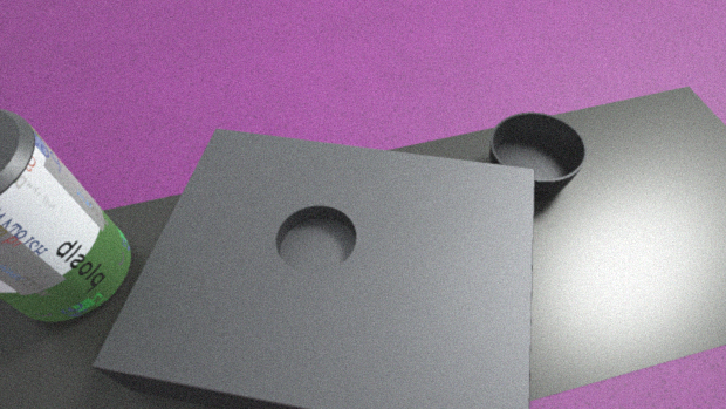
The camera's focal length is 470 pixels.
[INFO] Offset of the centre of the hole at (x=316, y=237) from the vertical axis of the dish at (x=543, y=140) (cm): 17.0 cm
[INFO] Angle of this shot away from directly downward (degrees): 38 deg
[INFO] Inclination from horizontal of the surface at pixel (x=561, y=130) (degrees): 81 deg
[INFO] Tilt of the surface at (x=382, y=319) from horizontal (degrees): 0 deg
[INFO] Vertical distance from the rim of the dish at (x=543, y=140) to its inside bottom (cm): 2.1 cm
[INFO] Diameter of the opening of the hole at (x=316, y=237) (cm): 4.6 cm
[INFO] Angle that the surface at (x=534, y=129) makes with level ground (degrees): 79 deg
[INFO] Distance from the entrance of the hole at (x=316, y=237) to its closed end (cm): 1.3 cm
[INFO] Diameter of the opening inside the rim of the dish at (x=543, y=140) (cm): 6.2 cm
